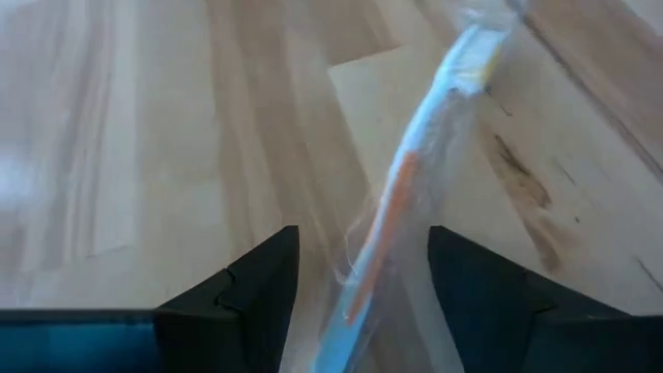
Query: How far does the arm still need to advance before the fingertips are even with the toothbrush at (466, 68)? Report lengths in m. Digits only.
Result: 0.038
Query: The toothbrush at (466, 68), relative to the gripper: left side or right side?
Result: right
